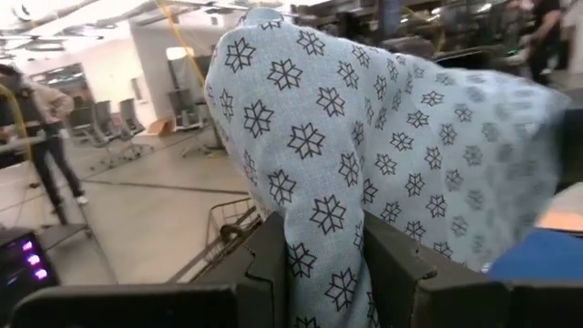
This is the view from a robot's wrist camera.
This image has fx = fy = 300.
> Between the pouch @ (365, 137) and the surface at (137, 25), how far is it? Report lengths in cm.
629 centimetres
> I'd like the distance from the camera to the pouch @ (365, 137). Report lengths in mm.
104 millimetres
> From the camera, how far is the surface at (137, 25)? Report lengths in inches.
203 inches
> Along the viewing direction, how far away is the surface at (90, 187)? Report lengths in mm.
4365 millimetres
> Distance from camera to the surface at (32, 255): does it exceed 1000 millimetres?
yep
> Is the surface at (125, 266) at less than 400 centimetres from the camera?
yep
